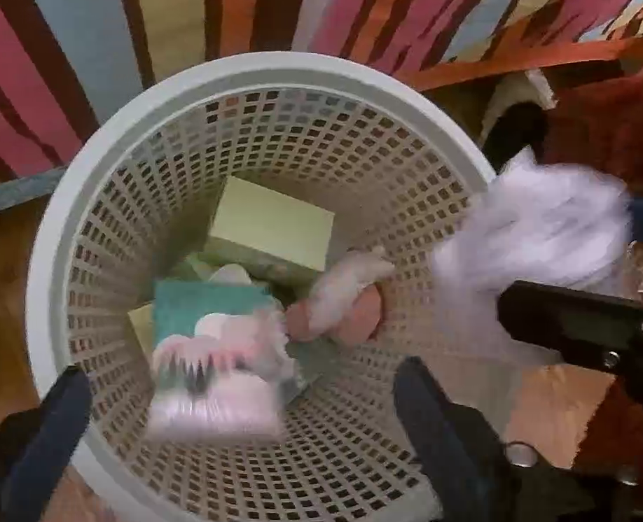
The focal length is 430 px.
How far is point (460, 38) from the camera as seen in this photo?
0.938 feet

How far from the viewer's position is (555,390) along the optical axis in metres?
0.47

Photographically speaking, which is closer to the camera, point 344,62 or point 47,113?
point 47,113

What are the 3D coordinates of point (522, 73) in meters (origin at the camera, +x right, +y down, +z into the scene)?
(0.258, -0.226, 0.456)

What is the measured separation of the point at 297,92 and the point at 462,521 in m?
0.21

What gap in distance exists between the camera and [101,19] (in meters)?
0.14

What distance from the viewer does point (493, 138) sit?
441 mm

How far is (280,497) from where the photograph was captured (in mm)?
208

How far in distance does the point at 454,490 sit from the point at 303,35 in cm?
22.5

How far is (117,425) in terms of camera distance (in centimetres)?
17.3

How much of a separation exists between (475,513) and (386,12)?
0.817 feet

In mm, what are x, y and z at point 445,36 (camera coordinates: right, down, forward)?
(98, -162, 277)

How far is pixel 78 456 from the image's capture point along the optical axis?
142 mm

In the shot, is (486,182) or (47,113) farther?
(486,182)

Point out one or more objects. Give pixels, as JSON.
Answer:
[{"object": "pale mesh basket", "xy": [74, 254]}]

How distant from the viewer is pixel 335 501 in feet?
0.65

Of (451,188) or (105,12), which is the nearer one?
(105,12)

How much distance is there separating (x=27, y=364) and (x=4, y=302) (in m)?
0.06
